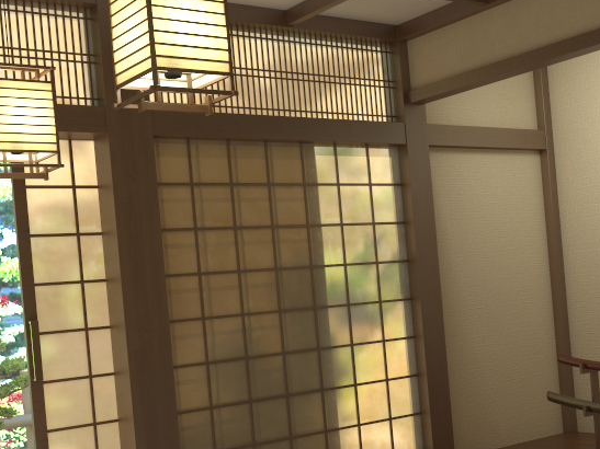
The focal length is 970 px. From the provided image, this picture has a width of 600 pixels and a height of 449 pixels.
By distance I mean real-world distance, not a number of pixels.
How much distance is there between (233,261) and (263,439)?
1045 millimetres

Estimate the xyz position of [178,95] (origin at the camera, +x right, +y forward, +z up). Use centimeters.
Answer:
(-67, 550, 71)

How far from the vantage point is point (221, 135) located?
5520 millimetres

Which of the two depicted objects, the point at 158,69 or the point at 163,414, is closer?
the point at 158,69

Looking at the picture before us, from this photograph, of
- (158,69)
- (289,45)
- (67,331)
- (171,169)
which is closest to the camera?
(158,69)

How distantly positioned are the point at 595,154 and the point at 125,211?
136 inches

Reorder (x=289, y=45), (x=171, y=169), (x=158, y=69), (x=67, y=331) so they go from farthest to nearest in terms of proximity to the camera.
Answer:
(x=289, y=45) > (x=171, y=169) > (x=67, y=331) > (x=158, y=69)

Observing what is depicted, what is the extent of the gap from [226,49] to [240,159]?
10.5 feet

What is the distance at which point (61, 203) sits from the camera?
16.9ft

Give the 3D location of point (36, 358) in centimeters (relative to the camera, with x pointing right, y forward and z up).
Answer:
(-132, 493, -68)

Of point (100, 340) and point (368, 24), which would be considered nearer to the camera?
point (100, 340)

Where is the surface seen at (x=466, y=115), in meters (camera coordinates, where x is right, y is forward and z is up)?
(1.15, 6.74, 0.75)

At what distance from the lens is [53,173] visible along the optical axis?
515 centimetres

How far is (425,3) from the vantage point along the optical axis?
5936 mm

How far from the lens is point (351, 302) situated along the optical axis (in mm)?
6023

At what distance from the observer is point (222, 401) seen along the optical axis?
214 inches

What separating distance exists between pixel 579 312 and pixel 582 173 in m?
1.00

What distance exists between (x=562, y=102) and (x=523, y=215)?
0.87 metres

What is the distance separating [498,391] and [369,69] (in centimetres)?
237

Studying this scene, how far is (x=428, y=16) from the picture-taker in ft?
20.1

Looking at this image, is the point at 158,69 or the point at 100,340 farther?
the point at 100,340

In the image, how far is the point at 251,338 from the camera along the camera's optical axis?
5.58 metres

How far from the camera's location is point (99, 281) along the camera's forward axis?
17.1ft
